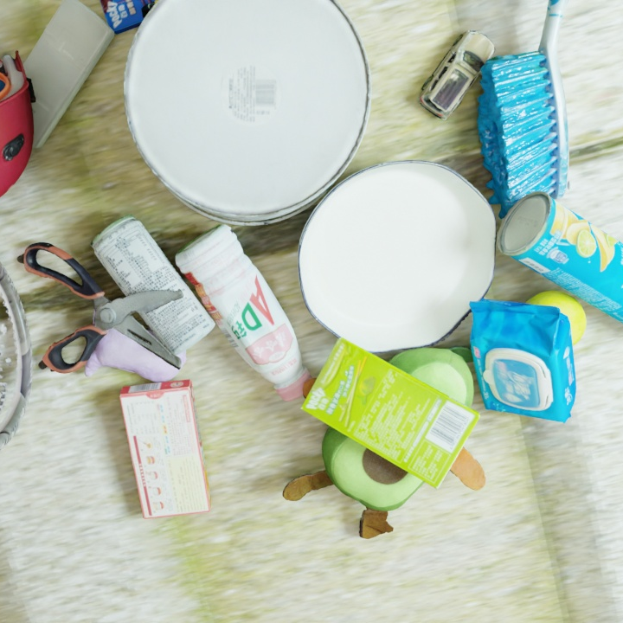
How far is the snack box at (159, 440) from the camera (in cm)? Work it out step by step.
Endpoints: (156, 382), (178, 515)
True size ≈ 14.9 cm
Size in the image = √((178 − 156)² + (515 − 382)²) = 135 px
Focal length ≈ 790 px
Depth = focal length × true size / size in the image = 790 × 14.9 / 135 = 87.2 cm
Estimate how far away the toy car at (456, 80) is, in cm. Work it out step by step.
Endpoints: (485, 35), (428, 111)
True size ≈ 9.5 cm
Size in the image = √((485 − 428)² + (111 − 35)²) = 95 px
Depth = focal length × true size / size in the image = 790 × 9.5 / 95 = 79.0 cm
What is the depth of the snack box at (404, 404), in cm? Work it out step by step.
Endpoints: (307, 383), (484, 484)
True size ≈ 20.2 cm
Size in the image = √((484 − 307)² + (484 − 383)²) = 204 px
Depth = focal length × true size / size in the image = 790 × 20.2 / 204 = 78.2 cm
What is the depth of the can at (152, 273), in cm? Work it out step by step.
Endpoints: (108, 226), (195, 343)
True size ≈ 15.1 cm
Size in the image = √((195 − 108)² + (343 − 226)²) = 146 px
Depth = focal length × true size / size in the image = 790 × 15.1 / 146 = 81.7 cm
